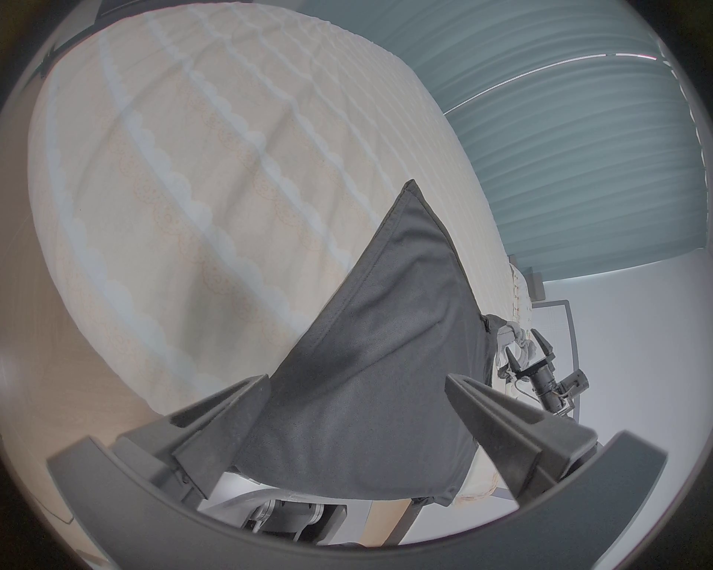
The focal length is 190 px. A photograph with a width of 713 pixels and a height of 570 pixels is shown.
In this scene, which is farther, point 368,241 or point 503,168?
point 503,168

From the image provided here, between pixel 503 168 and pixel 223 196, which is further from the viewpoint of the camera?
pixel 503 168

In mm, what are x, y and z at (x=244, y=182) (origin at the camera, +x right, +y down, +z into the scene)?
(-87, -80, 127)

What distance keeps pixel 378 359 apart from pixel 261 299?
0.128m

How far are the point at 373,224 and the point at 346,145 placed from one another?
0.109m

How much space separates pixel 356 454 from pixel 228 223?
238mm

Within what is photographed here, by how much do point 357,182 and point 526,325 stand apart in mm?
1311

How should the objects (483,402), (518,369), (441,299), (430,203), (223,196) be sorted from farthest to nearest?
(518,369) > (430,203) > (441,299) > (223,196) > (483,402)

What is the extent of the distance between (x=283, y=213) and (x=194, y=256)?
0.077m

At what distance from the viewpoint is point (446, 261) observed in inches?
13.04

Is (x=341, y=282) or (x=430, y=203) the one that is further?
(x=430, y=203)

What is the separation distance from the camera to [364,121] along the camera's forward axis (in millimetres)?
247

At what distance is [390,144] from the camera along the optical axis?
28.5cm

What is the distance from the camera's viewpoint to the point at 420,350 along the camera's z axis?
0.245m

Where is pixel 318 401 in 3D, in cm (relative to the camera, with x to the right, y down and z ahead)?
(-3.1, 9.7, 14.4)

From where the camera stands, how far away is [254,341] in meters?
0.124

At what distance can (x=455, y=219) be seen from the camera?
1.423 feet

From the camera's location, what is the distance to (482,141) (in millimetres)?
1025

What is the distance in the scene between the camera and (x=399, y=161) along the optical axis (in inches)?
11.53

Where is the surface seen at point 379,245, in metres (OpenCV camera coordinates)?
(0.027, -0.046, 0.219)

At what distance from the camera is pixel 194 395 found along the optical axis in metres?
0.093

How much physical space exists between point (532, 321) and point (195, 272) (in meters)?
1.927

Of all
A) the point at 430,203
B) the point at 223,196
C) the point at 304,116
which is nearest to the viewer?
the point at 223,196
